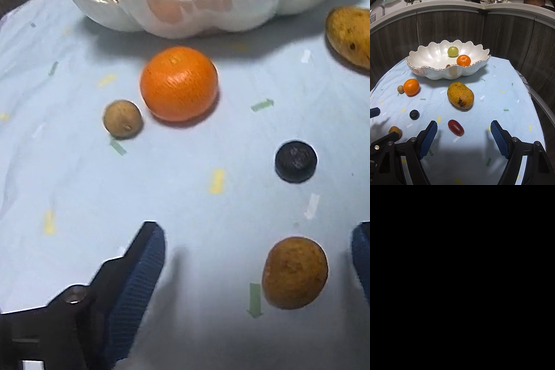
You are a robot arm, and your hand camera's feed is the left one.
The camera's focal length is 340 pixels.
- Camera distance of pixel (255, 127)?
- 18.3 centimetres.
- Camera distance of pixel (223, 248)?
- 15.2 centimetres.
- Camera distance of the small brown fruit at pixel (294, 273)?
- 11.7 centimetres.
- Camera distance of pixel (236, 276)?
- 14.3 centimetres.
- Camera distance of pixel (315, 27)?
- 21.7 centimetres.
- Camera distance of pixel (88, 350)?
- 6.9 centimetres.
